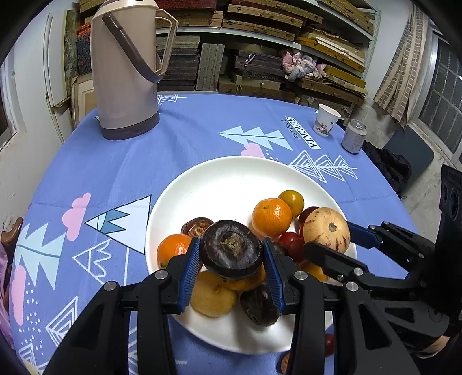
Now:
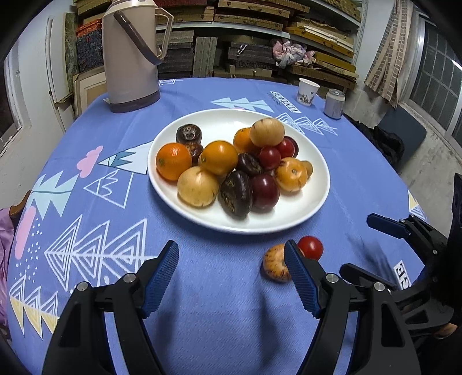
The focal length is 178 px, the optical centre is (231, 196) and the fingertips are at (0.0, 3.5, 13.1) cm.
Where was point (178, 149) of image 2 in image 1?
[184, 247]
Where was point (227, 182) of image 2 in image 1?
[250, 300]
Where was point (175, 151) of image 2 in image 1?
[180, 249]
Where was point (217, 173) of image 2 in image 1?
[238, 290]
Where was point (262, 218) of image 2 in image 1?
[285, 326]
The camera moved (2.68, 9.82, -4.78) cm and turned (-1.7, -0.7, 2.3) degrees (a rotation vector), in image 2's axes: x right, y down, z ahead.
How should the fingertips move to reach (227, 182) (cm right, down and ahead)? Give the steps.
In image 1: (250, 300)
Lens distortion: too large to triangulate
Estimated depth ≈ 18.3 cm
Right of the camera = (x - centre x) * depth / focal length = (227 - 231) * 18.3 / 178 = -0.4 cm
Down from the camera = (y - centre y) * depth / focal length = (182 - 196) * 18.3 / 178 = -1.4 cm
Offset = (right, down, depth) - fingertips = (-0.4, -1.4, 18.3) - (0.0, 3.5, 13.1) = (-0.4, -4.9, 5.2) cm
Between the fingers? no
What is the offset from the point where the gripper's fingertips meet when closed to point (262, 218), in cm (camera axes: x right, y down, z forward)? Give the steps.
In image 1: (285, 326)
Lens distortion: too large to triangulate
Estimated depth ≈ 20.0 cm
Right of the camera ≈ 3.4 cm
Down from the camera ≈ 2.6 cm
Offset = (right, down, depth) - fingertips = (3.4, 2.6, 20.0) - (0.0, 3.5, 13.1) = (3.4, -0.9, 6.9) cm
Between the fingers? no
